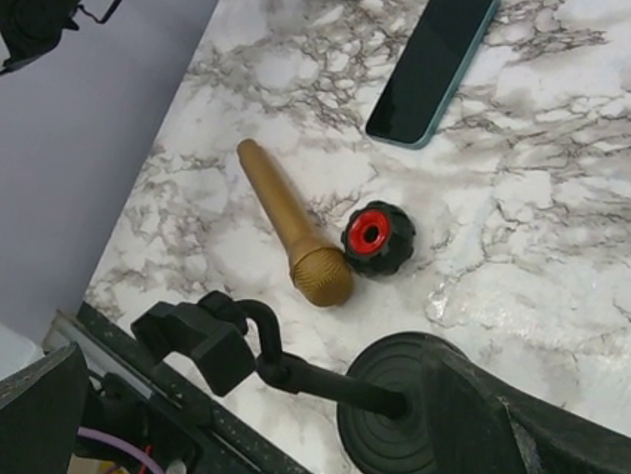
Query: If you measured straight from the surface at (243, 28) to the surface at (433, 98) with a ruler, what would you get (cm)?
Result: Around 35.1 cm.
Query: Length of the straight line joining the surface at (600, 325) and the surface at (178, 231) (cm)?
Result: Around 47.0 cm.
Query: Given the surface at (107, 379) and the surface at (433, 98), return the one closer to the camera.
Result: The surface at (433, 98).
Query: Estimate how far from the lens the surface at (243, 28) is. Use cm.
Result: Around 75.7 cm.
Query: how far the surface at (107, 379) from the surface at (588, 443)
Use cm.
Result: Around 65.5 cm.
